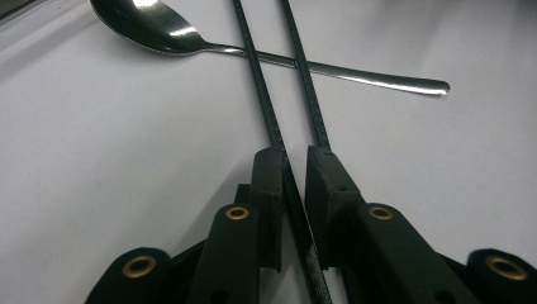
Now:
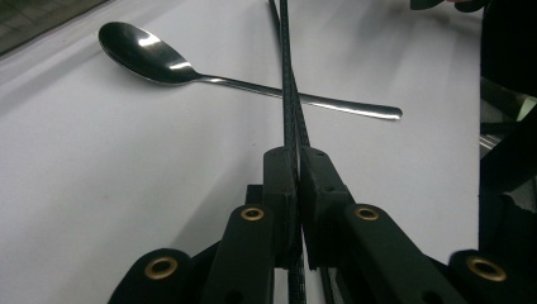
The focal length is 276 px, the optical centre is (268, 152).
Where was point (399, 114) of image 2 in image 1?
[446, 89]
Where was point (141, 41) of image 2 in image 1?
[141, 4]
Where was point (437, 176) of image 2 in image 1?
[492, 164]
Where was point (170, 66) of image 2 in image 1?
[174, 33]
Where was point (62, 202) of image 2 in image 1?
[52, 188]
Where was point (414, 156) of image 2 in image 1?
[463, 140]
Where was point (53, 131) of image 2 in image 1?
[45, 108]
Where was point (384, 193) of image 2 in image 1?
[425, 183]
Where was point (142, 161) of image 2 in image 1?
[141, 143]
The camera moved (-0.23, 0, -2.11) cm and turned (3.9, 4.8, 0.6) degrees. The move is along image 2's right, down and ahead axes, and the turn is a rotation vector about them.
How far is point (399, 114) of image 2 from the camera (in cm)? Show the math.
In image 1: (446, 89)
Lens distortion: small
Without the rotation = (446, 89) rotated by (-3.9, -4.8, -0.6) degrees = (412, 109)
Disparity in x = 412 - 399 = 13 px
Pixels from centre = 412 - 268 = 144 px
Depth = (focal length * move right - pixels from centre * move ahead) / disparity = (276 * (-0.23) - 144 * (-2.11)) / 13 = (-63.48 - (-303.84)) / 13 = 240.36 / 13 = 18.5 cm
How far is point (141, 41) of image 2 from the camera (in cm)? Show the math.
In image 1: (141, 4)
Lens distortion: small
Without the rotation = (141, 4) rotated by (-3.9, -4.8, -0.6) degrees = (115, 23)
Disparity in x = 115 - 141 = -26 px
Pixels from centre = 115 - 268 = -153 px
Depth = (focal length * move right - pixels from centre * move ahead) / disparity = (276 * (-0.23) - (-153) * (-2.11)) / (-26) = (-63.48 - 322.83) / (-26) = -386.31 / (-26) = 14.9 cm
